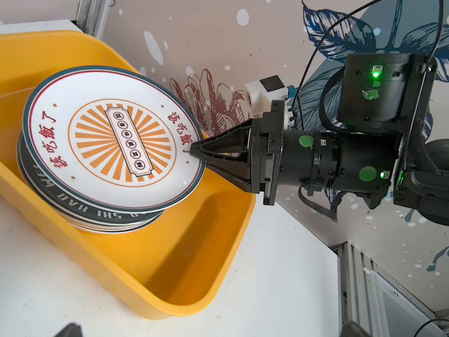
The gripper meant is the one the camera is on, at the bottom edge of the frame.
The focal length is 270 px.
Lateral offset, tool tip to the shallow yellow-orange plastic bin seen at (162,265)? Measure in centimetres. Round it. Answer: left by 6 centimetres
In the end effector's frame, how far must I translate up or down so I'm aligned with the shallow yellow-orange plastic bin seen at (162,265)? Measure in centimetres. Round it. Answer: down by 15 centimetres
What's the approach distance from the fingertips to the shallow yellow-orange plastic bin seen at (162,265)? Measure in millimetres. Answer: 190 millimetres
